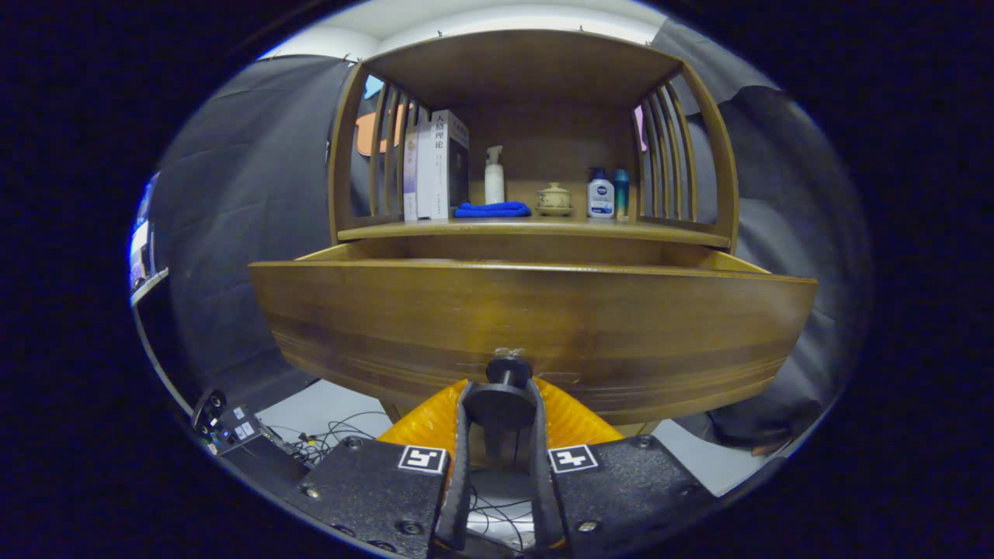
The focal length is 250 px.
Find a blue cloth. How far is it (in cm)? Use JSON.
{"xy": [509, 208], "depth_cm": 45.0}
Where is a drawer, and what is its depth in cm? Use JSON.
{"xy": [654, 324], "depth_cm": 12.8}
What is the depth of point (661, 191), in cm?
40.6
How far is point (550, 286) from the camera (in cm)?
12.8
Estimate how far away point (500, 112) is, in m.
0.492
